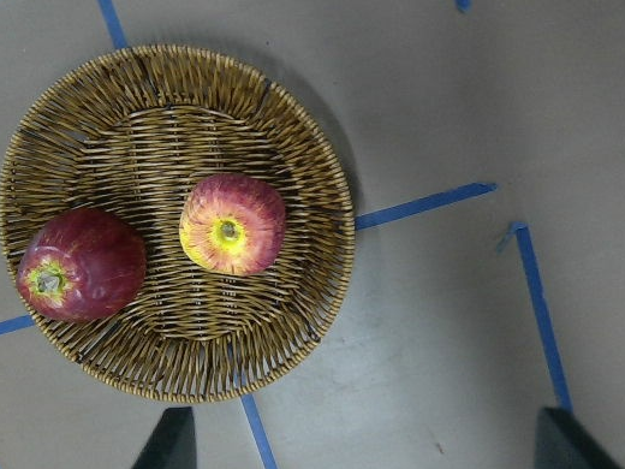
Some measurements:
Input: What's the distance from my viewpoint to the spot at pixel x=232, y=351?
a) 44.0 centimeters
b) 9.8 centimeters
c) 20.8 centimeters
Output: a
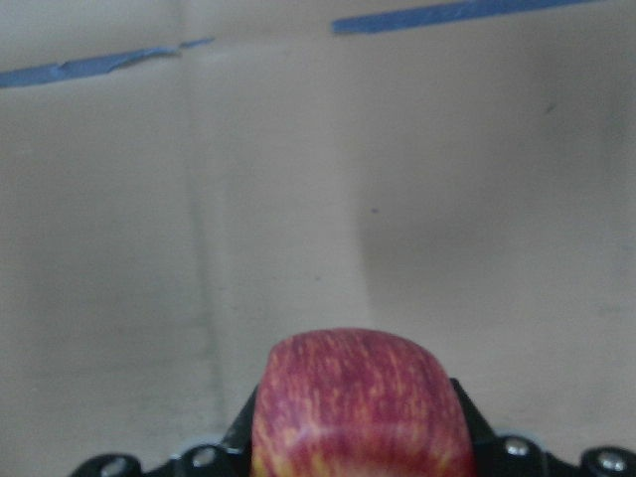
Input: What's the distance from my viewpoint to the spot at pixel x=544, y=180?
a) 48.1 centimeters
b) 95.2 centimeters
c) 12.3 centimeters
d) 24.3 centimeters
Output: d
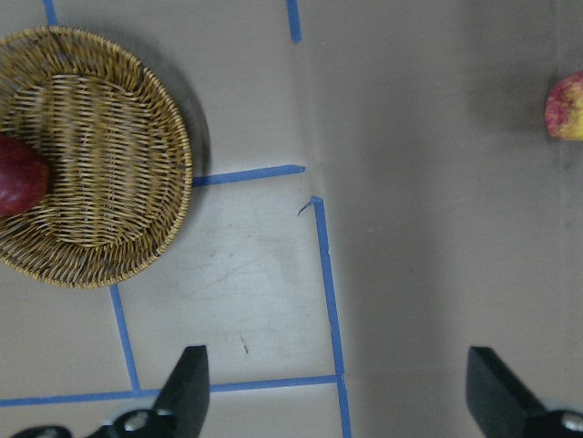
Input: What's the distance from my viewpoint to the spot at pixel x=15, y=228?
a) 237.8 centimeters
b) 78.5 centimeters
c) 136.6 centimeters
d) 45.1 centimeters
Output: d
